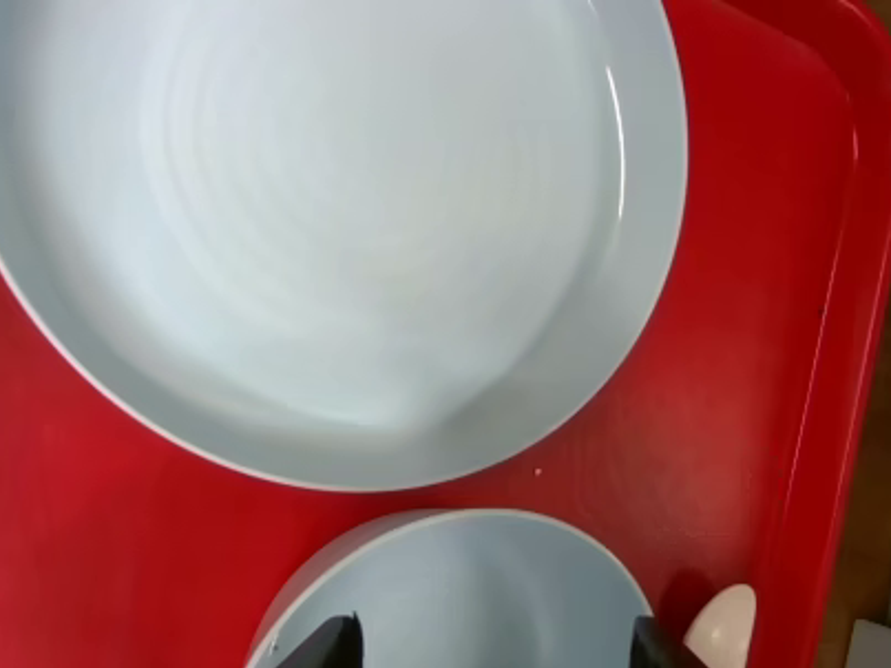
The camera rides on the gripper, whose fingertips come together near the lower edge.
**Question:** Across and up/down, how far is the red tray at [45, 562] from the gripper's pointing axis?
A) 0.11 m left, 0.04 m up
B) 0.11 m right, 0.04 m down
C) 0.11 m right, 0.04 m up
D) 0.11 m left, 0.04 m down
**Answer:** D) 0.11 m left, 0.04 m down

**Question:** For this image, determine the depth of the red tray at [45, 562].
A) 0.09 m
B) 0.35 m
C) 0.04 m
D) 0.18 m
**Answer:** D) 0.18 m

